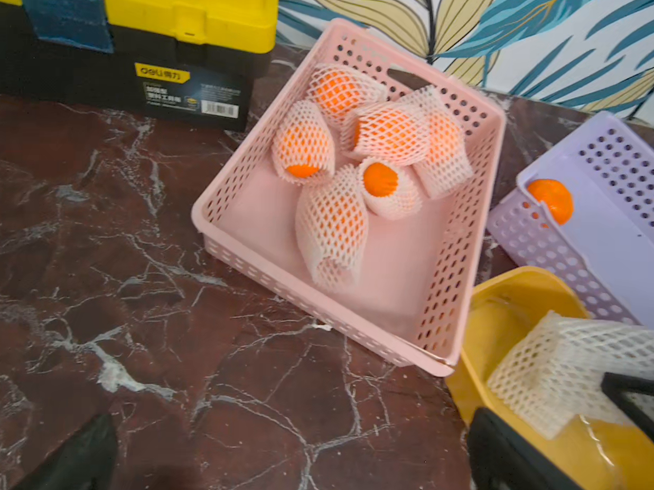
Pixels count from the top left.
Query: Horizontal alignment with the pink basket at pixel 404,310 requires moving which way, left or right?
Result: right
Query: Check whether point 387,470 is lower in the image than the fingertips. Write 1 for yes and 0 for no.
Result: 1
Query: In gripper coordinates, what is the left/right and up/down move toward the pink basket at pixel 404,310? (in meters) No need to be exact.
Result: right 0.13 meters; down 0.17 meters
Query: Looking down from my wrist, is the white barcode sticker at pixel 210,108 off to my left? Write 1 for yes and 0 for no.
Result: 1
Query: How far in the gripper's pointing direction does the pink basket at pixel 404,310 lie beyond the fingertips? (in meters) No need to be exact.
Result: about 0.25 meters
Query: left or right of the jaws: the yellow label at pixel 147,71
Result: left
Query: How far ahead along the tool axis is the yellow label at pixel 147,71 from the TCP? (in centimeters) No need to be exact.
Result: about 33 centimeters
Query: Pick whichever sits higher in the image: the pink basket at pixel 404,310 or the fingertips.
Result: the pink basket at pixel 404,310
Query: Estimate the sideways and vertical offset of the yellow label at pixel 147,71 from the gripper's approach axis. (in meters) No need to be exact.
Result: left 0.15 meters; up 0.05 meters
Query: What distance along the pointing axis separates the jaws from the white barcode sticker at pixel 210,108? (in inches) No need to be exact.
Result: about 14 inches
